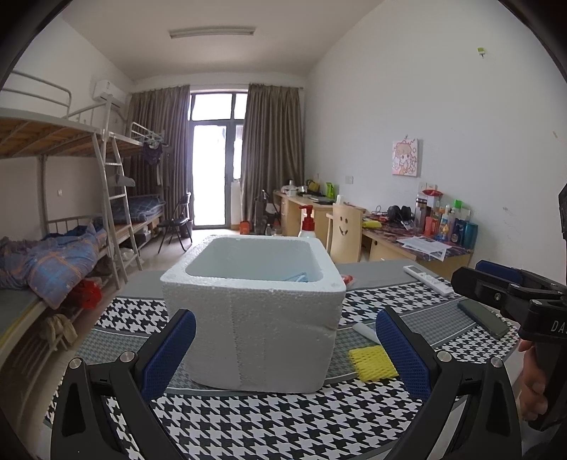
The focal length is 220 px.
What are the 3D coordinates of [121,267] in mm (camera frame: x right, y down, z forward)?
(-1396, 177, 1470)

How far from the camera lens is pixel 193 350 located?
0.209 m

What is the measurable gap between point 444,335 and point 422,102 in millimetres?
1651

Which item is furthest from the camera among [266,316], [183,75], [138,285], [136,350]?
[183,75]

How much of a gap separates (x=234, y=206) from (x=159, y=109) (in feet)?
7.963

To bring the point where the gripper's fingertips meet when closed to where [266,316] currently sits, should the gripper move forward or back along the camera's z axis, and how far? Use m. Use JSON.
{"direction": "forward", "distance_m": 0.063}

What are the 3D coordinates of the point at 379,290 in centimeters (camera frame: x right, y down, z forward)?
(23.9, 11.3, 51.2)

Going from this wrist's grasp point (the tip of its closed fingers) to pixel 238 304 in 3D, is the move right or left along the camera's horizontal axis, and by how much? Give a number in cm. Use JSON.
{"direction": "left", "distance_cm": 4.2}

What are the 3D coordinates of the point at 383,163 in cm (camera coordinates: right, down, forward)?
(88.7, -75.0, 173.5)

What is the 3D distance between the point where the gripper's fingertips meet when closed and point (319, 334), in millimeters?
96

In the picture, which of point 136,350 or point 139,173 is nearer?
point 136,350

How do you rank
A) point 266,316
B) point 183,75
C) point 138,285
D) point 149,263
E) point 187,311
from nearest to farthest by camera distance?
point 187,311 < point 266,316 < point 138,285 < point 149,263 < point 183,75

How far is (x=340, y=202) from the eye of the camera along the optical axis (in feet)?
6.822

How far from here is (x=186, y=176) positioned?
3427 mm

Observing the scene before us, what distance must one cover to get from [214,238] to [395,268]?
577mm

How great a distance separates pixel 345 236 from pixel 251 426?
4.161 ft

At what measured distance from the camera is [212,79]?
299.6 cm

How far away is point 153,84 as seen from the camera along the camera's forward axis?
2679mm

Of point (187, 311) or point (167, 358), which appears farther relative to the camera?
point (187, 311)

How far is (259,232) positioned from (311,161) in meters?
1.484

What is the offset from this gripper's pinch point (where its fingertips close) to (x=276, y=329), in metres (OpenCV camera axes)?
(-0.008, 0.045, 0.068)

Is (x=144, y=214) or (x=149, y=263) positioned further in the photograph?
(x=144, y=214)

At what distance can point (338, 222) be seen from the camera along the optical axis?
142.7 cm

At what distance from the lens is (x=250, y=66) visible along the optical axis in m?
2.911

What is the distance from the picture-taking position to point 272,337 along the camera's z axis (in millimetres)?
202

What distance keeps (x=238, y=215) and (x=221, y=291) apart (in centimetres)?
394.1

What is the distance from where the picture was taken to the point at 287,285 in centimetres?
19.4
